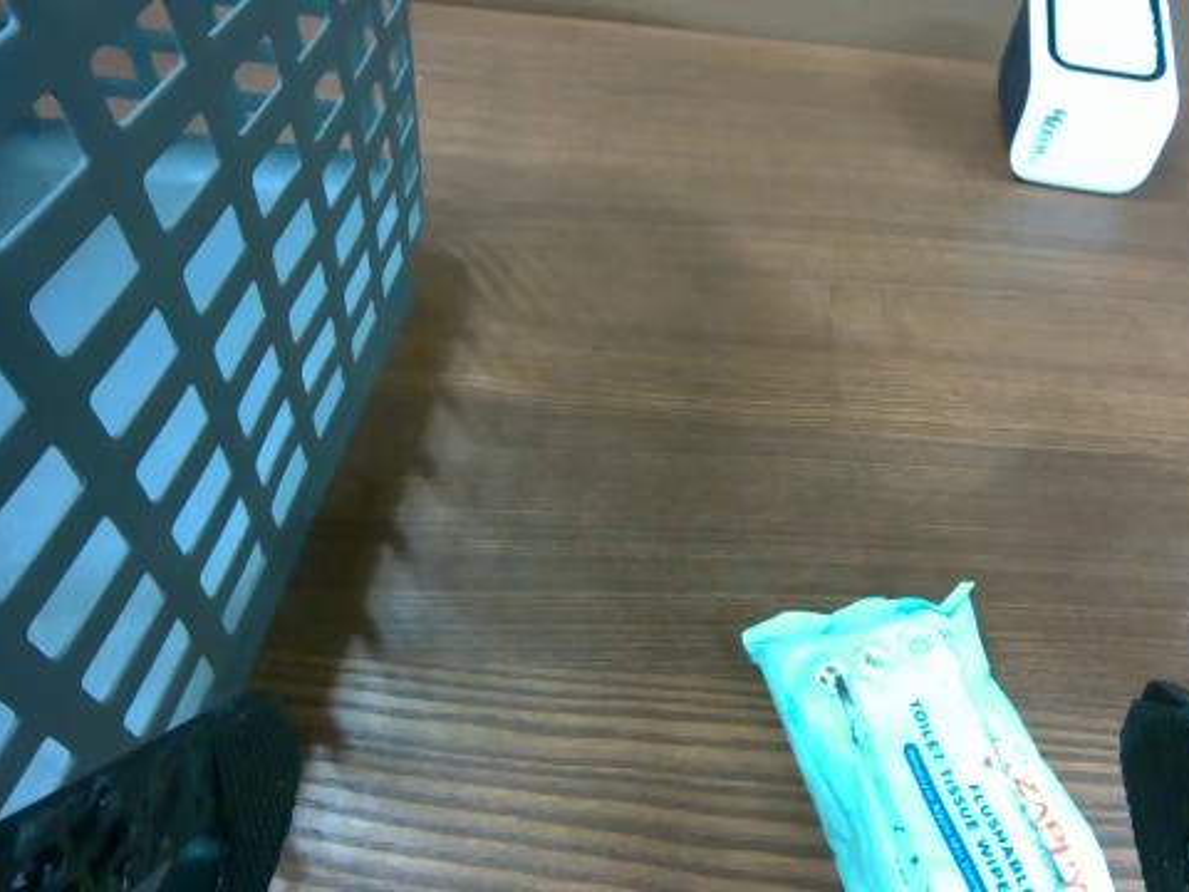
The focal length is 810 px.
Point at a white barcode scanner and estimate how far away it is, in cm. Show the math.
Position in the image: (1088, 78)
Edges: (999, 96), (1177, 96)
Size in pixels = 1177 − 999 = 178 px
Physical size ≈ 10.2 cm
Depth = focal length × physical size / size in pixels = 810 × 10.2 / 178 = 46.4 cm
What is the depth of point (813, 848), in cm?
25.0
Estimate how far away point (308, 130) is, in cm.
21.6
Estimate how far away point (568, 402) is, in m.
0.353
